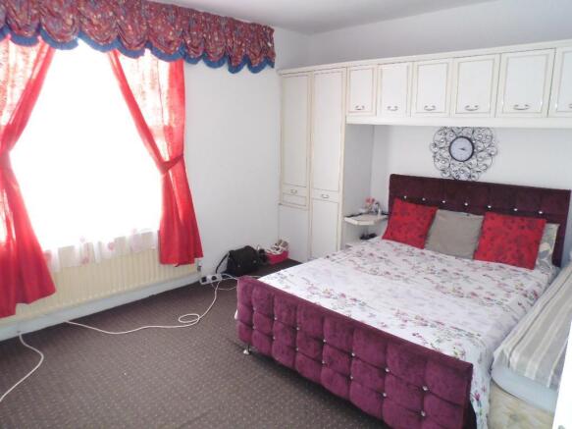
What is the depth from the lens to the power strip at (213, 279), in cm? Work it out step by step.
Edges: (199, 280), (223, 277)
Real size parallel to the image plane ≈ 24.4 cm
Size in the image = √((223 − 199)² + (280 − 277)²) = 24 px
Focal length ≈ 410 px
Distance from the camera = focal length × real size ÷ size in the image = 410 × 24.4 ÷ 24 = 416.8 cm
